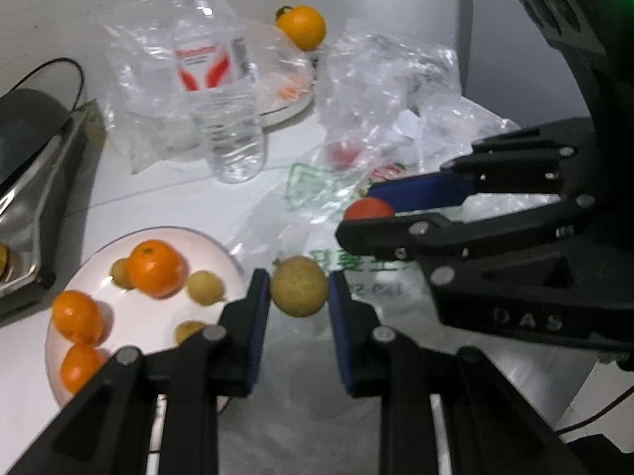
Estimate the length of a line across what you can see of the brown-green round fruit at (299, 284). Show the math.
True size ≈ 2.6 cm
Edges: (299, 255), (299, 318)
Size in the image = 318 - 255 = 63 px
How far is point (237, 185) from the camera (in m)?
0.307
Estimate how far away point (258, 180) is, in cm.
30.9
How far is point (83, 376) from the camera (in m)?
0.123
